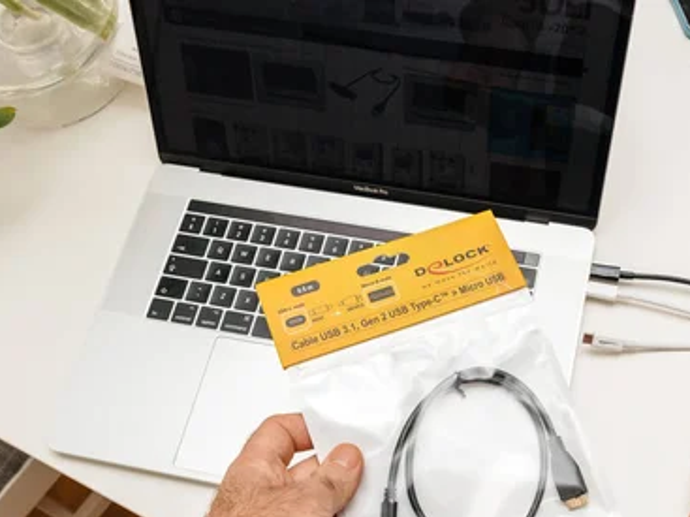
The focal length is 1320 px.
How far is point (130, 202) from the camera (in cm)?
91.7
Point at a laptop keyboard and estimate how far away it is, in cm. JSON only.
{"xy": [256, 258], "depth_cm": 87.9}
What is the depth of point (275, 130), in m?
0.882
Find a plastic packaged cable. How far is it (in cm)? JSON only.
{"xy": [437, 410], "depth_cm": 80.0}
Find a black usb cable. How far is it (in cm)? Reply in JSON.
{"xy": [548, 461], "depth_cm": 77.9}
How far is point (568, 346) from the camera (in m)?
0.853
